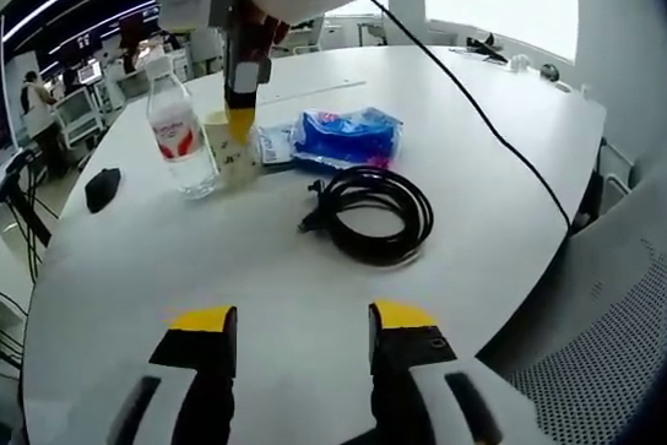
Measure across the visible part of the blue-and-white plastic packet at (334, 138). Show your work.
Real size ≈ 13.9 cm
Edges: (291, 140), (399, 137)
Apparent size = √((399 − 291)² + (140 − 137)²) = 108 px
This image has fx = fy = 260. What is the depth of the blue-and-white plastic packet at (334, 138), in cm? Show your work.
Distance from the camera = focal length × real size ÷ apparent size = 260 × 13.9 ÷ 108 = 33.5 cm
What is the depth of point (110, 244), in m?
0.255
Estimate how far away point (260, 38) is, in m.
0.195
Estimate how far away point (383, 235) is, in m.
0.233
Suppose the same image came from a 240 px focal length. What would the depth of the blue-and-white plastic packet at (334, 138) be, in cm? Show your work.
Distance from the camera = focal length × real size ÷ apparent size = 240 × 13.9 ÷ 108 = 30.9 cm
